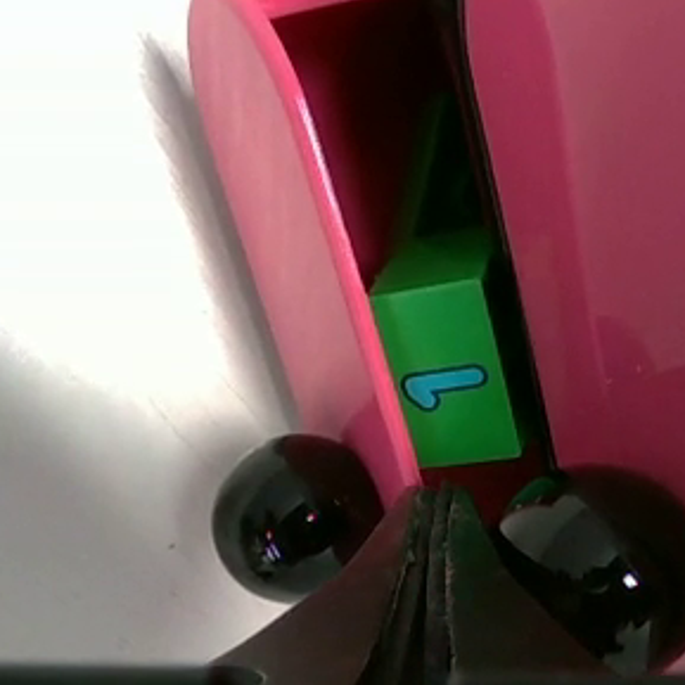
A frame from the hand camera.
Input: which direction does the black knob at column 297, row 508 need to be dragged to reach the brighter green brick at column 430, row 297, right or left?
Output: right
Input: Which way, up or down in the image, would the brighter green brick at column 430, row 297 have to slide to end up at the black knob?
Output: down
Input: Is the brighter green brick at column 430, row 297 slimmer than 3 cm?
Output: Yes.
